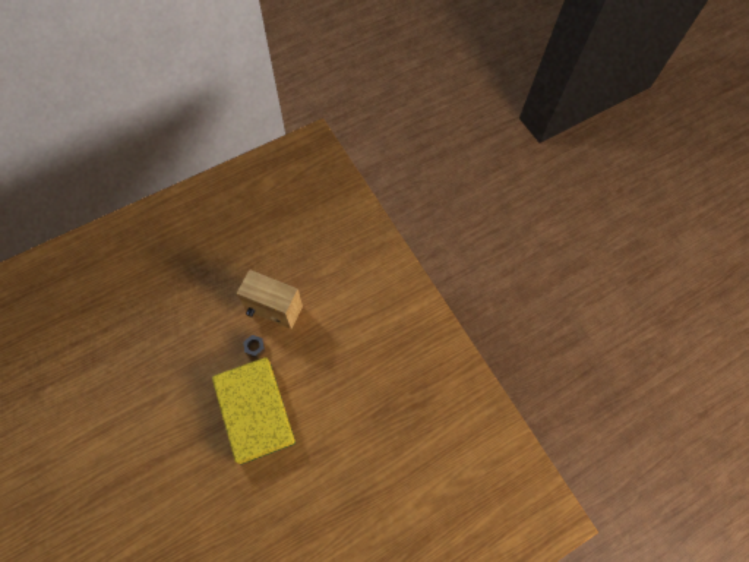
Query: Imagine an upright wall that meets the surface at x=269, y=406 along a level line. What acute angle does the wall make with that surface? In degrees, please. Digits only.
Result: 90
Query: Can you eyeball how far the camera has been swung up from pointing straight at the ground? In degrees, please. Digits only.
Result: 23
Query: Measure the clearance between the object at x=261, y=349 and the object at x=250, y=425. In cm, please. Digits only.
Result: 1
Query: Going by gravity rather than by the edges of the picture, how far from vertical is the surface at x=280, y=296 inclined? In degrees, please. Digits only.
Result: 90
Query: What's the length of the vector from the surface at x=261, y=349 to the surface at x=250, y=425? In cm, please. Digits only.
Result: 10
